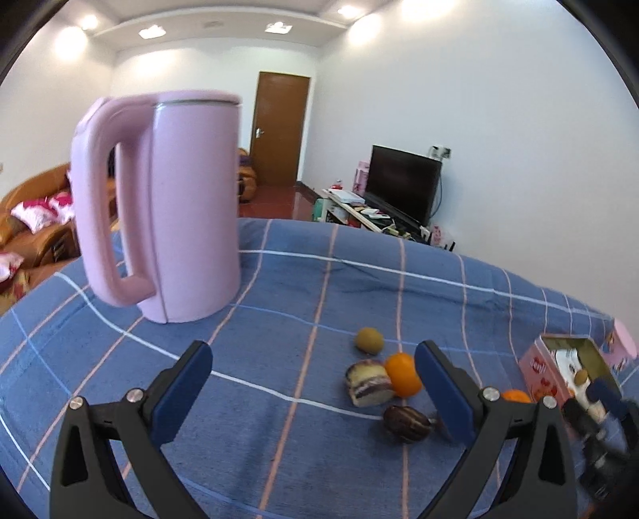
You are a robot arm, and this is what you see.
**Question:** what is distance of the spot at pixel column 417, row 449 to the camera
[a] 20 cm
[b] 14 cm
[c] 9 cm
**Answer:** [b]

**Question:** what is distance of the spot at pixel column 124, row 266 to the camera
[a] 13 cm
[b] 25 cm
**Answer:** [b]

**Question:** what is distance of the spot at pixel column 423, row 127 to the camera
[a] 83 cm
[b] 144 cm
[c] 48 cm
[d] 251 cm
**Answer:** [b]

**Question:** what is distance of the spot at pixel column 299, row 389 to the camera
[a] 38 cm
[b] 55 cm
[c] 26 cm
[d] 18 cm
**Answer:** [d]

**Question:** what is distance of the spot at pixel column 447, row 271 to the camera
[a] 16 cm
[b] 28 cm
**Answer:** [b]

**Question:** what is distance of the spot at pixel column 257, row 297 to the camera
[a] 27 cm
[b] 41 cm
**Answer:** [a]

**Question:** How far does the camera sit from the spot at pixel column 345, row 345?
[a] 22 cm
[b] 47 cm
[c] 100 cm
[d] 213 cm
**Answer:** [a]

